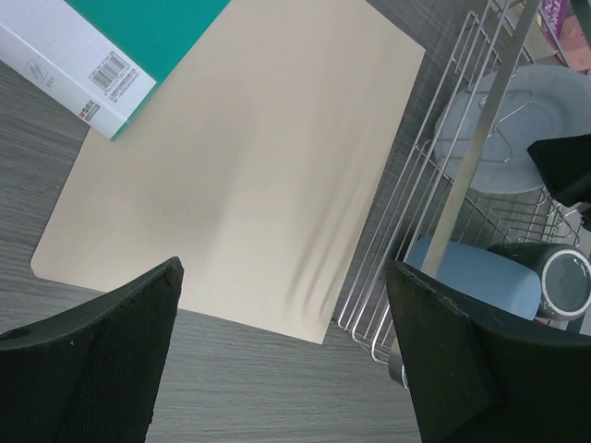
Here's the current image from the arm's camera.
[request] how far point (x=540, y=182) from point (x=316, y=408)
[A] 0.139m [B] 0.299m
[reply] [B]
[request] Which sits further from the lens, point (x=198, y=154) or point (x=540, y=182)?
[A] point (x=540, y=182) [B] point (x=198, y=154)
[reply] [A]
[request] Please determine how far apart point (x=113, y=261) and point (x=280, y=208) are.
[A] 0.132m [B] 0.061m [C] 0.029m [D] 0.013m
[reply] [A]
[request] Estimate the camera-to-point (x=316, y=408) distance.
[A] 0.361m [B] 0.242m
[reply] [A]
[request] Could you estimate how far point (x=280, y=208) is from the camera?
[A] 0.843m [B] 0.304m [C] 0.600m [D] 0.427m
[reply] [B]
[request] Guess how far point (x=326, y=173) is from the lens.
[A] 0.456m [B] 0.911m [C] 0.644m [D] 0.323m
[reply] [D]
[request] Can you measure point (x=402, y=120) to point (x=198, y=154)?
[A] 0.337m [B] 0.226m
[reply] [B]
